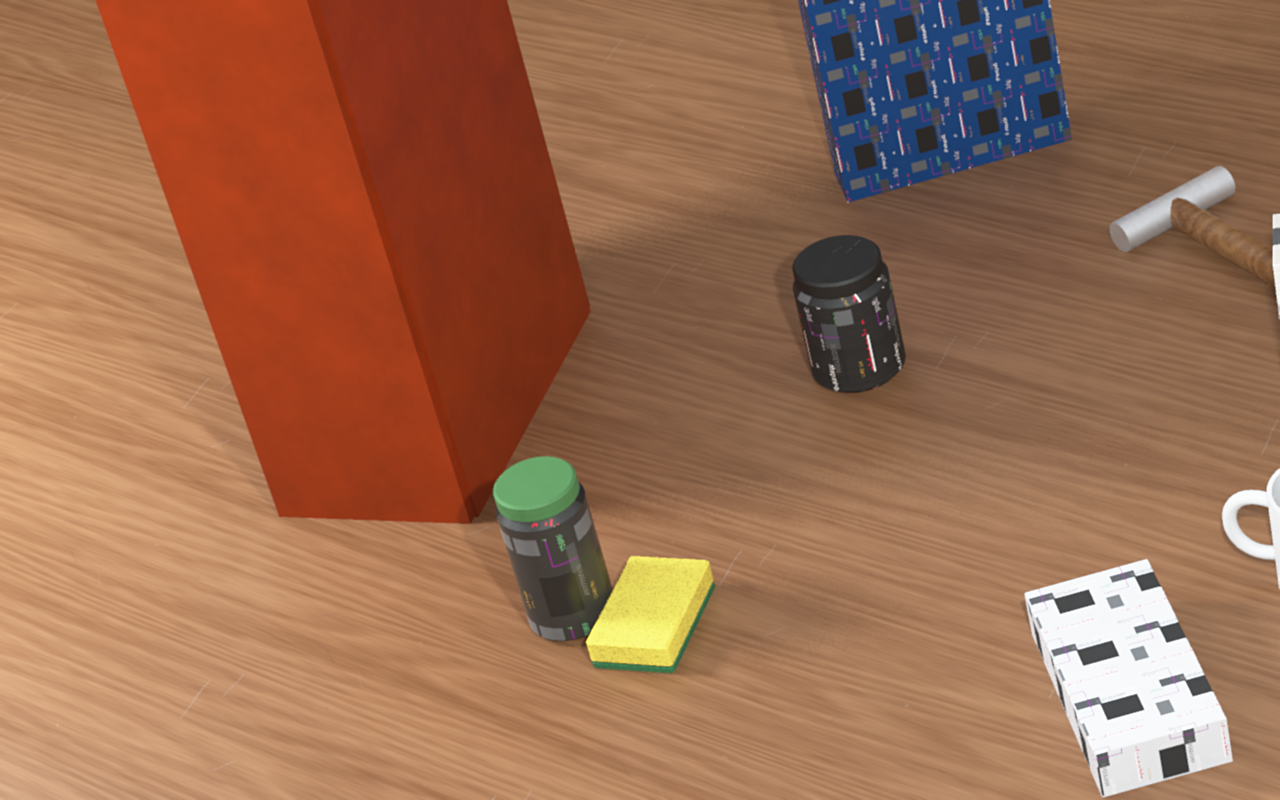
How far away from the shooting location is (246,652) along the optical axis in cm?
246.5

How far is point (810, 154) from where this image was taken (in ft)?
9.426

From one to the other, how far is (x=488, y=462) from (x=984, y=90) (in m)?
0.557

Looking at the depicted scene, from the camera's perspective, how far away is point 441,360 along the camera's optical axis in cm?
247.3

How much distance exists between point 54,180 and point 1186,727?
1.443 m

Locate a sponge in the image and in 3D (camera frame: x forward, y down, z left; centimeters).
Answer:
[651, 614], at (235.4, 15.7, -0.8)

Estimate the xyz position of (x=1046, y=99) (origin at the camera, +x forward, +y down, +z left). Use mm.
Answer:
(2772, -258, -349)

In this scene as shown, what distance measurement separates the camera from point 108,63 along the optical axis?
10.865ft

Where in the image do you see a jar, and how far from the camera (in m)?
(552, 547), 2.334 m

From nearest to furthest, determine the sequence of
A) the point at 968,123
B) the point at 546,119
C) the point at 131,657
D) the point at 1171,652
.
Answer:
1. the point at 1171,652
2. the point at 131,657
3. the point at 968,123
4. the point at 546,119

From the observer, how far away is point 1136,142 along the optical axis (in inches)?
109.21

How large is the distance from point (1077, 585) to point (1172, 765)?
0.173m

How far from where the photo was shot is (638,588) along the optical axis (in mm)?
2382

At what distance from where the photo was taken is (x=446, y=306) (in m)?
2.480

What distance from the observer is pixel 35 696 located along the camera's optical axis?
2.478m

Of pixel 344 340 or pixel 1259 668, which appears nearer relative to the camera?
pixel 1259 668

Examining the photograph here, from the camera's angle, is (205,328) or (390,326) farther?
(205,328)

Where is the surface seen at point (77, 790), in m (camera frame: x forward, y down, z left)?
(2.375, 0.288, 0.414)
